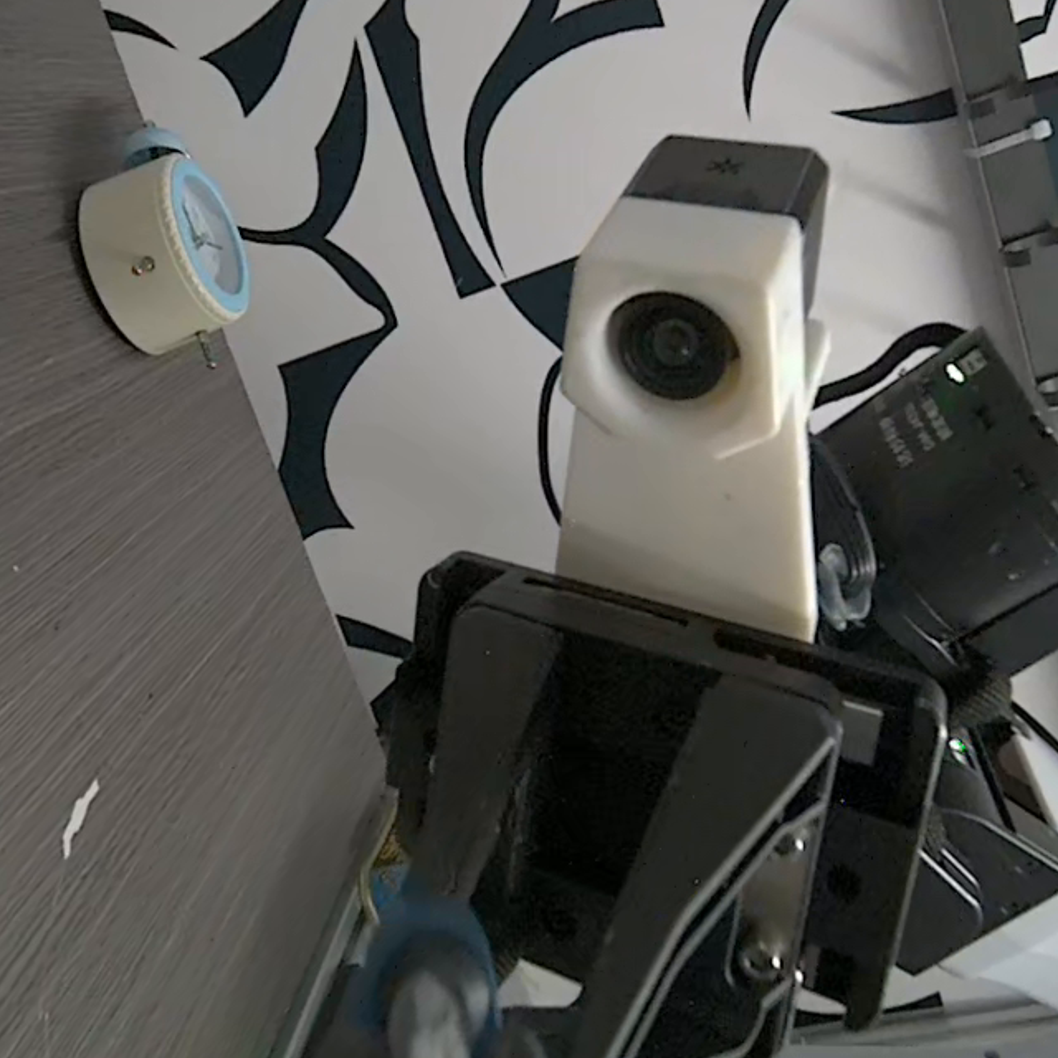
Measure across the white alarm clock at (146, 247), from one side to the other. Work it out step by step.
True size ≈ 8.0 cm
Opposite edges: (89, 276), (228, 206)
Size in the image = sqrt((228 - 89)^2 + (276 - 206)^2) = 156 px
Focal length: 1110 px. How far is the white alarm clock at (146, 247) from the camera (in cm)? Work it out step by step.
Depth = focal length * true size / size in the image = 1110 * 8.0 / 156 = 56.9 cm
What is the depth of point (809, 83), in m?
0.624
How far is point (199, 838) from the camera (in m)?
0.503
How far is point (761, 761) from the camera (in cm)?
17.8
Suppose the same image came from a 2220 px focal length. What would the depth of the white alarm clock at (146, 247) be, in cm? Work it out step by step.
Depth = focal length * true size / size in the image = 2220 * 8.0 / 156 = 113.8 cm
